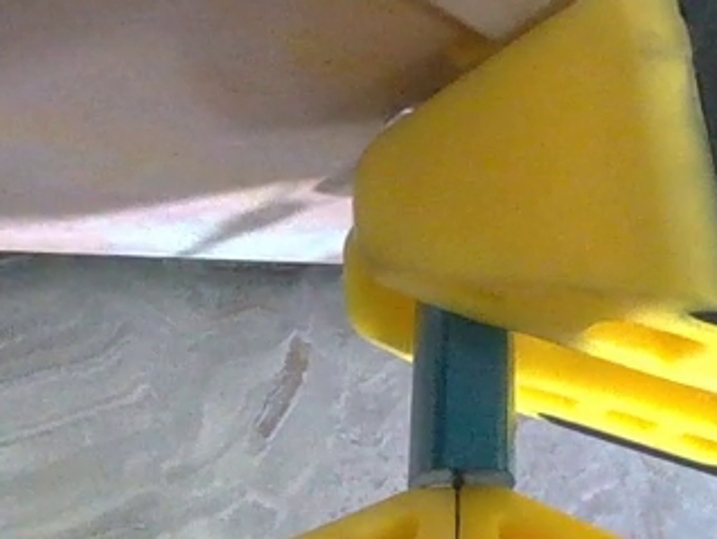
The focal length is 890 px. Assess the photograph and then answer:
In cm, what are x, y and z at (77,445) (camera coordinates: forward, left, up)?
(13.2, 4.0, -2.5)

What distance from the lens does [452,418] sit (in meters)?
0.092

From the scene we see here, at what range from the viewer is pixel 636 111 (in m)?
0.073

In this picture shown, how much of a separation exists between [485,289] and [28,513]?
0.074 m

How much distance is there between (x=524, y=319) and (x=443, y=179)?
0.016 meters

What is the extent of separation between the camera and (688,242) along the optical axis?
2.69 inches

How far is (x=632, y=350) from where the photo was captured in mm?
82

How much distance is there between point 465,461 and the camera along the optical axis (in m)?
0.091

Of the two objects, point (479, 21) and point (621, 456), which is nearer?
point (479, 21)

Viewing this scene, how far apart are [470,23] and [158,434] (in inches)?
3.49

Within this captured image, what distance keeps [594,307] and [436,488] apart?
26 mm

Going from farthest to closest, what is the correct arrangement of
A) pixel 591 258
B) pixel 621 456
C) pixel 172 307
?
pixel 621 456, pixel 172 307, pixel 591 258

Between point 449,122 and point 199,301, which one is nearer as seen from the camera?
point 449,122

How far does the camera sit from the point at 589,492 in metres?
0.261

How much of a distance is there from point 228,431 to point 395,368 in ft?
0.182

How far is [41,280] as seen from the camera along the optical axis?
13.6 centimetres

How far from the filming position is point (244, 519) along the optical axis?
5.98 inches

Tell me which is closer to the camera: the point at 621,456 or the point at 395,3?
the point at 395,3

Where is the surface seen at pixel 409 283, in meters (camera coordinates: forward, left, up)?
(0.091, -0.005, -0.001)

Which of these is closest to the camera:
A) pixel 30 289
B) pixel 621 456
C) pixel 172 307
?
pixel 30 289

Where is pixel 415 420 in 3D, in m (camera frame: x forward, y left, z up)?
(0.094, -0.006, -0.016)

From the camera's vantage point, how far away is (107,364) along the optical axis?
14.0 cm

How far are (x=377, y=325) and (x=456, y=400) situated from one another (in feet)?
0.054
